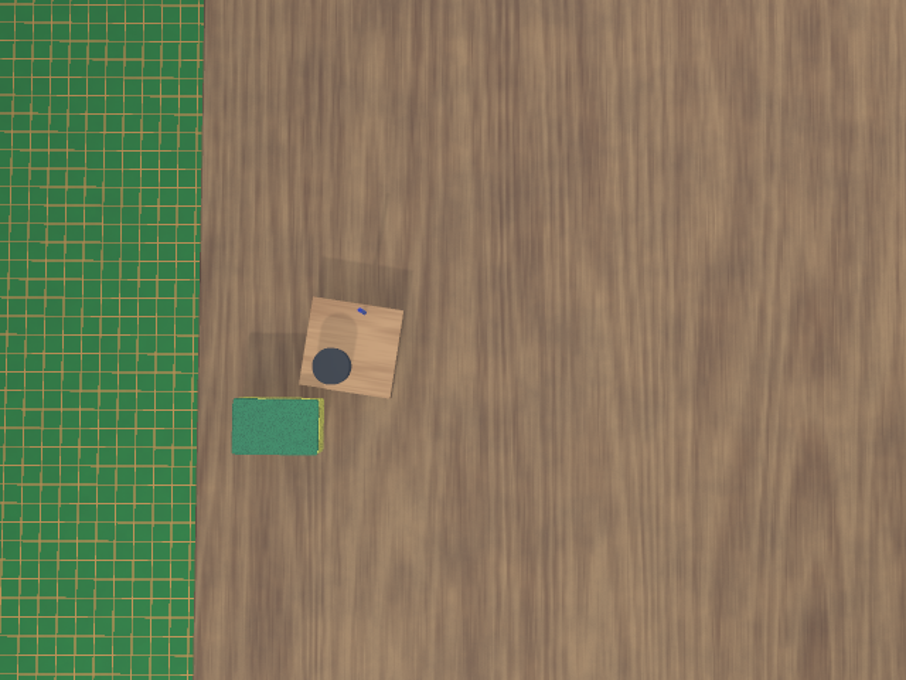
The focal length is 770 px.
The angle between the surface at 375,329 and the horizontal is 0 deg.
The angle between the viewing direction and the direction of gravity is 2 deg.
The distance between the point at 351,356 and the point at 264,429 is 0.119 metres.
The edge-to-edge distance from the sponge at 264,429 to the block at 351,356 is 0.012 metres.
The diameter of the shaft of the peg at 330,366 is 0.039 metres.
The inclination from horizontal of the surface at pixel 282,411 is 0 deg.
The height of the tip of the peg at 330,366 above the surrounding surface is 0.020 metres.
